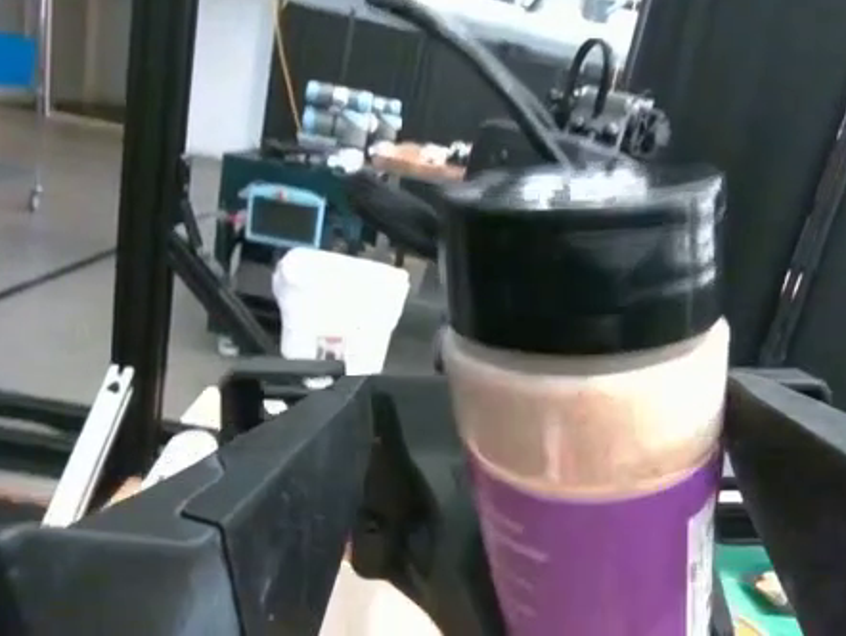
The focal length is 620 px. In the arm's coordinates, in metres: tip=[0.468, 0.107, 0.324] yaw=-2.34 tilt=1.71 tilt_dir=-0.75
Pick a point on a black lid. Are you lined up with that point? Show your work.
Black lid: at (584, 255)
Spot straight below the gripper: (503, 594)
Gap right in the image ≈ -0.003 m
Gap up in the image ≈ -0.024 m, ignoring height (the point only appears above the landing spot because of the viewpoint)
Image right, in the arm's axes = (cos(yaw), sin(yaw)) = (cos(-2.34), sin(-2.34)) = (-0.696, -0.718)
Image up, in the arm's axes = (-sin(yaw), cos(yaw)) = (0.718, -0.696)
Move = gap right × image right + gap up × image up = -0.003 × (-0.696, -0.718) + (-0.024) × (0.718, -0.696) = (-0.015, 0.019) m
Goal = tip + move = (0.468, 0.107) + (-0.015, 0.019) = (0.453, 0.126) m
Distance to move = √((-0.015)² + 0.019²) = 0.024 m
Lined up (within 0.02 m)? 0.024 ≥ 0.02, so no
